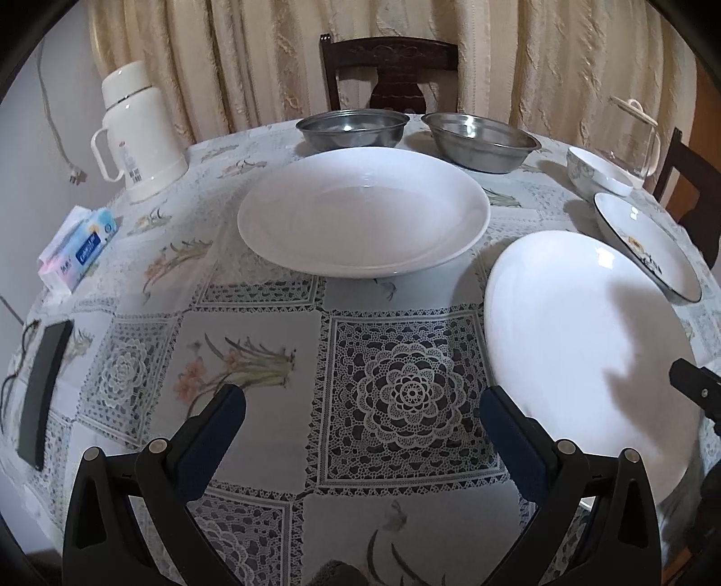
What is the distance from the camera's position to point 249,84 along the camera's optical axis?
53.9 centimetres

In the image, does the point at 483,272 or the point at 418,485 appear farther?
the point at 483,272

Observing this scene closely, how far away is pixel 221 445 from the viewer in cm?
7.8

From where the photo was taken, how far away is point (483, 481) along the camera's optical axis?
10.1cm

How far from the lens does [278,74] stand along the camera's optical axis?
20.19 inches

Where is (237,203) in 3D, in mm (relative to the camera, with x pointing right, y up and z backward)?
(-134, 111, -266)

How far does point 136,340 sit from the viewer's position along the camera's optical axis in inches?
6.25

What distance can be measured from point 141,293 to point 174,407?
0.409 ft

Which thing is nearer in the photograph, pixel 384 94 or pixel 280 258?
pixel 280 258

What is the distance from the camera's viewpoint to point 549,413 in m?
0.11

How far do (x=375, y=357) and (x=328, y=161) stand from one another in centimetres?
21.7

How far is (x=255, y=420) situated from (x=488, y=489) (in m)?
0.12

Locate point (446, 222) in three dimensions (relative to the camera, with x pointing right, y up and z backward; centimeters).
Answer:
(7.3, 7.1, -22.2)

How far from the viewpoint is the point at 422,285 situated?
0.18 meters

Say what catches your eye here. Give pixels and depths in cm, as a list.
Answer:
- table (252, 324): 16.5 cm
- chair (390, 72): 55.0 cm

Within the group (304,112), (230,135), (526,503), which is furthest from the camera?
(304,112)

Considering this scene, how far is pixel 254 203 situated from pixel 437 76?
0.73m

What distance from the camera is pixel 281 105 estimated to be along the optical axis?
0.59m
